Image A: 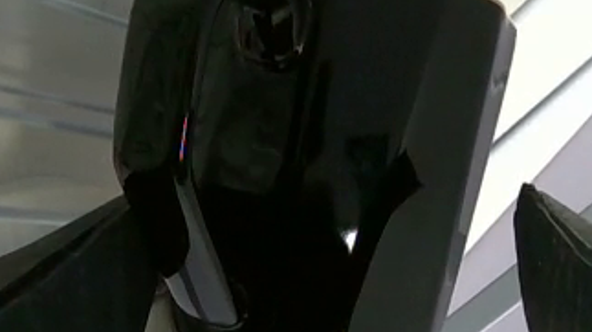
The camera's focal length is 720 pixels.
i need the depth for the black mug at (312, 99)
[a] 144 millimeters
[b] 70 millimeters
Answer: [a]
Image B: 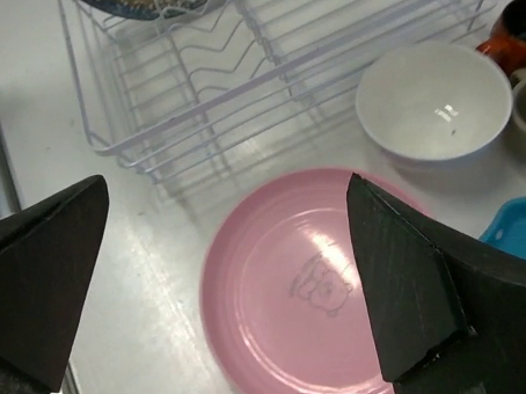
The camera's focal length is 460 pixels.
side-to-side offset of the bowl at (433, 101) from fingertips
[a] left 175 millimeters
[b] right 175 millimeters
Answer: [b]
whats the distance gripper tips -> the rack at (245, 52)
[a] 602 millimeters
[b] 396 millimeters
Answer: [b]
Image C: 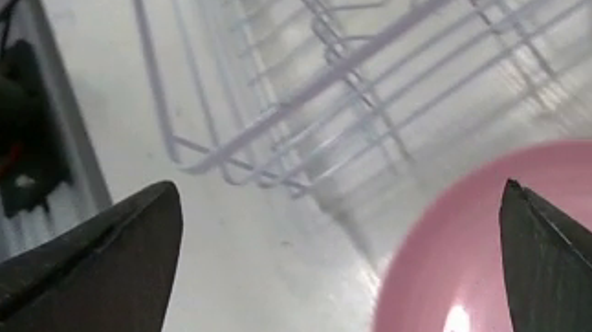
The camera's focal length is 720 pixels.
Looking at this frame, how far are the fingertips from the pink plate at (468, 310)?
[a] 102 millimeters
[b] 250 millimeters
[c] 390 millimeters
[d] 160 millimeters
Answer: [b]
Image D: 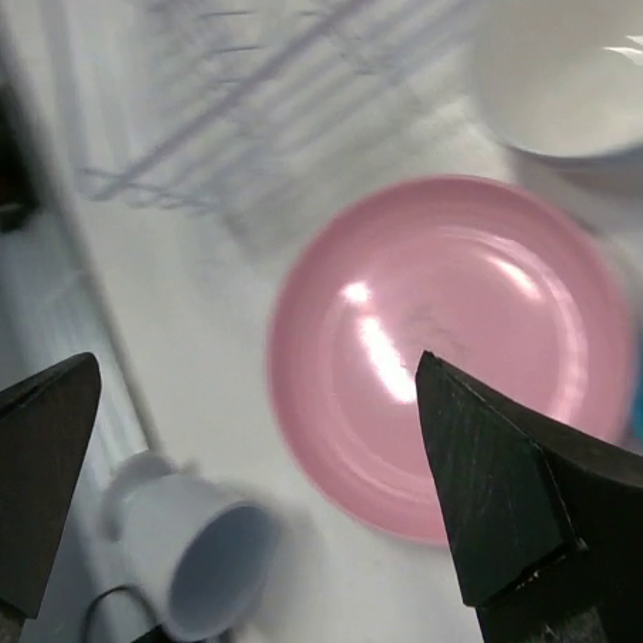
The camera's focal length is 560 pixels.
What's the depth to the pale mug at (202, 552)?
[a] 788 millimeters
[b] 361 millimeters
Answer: [b]
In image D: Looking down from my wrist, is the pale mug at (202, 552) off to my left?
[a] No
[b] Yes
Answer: [b]
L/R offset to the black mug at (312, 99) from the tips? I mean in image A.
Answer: left 5 millimeters
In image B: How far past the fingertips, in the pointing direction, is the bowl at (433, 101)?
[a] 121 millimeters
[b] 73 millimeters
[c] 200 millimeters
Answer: [c]
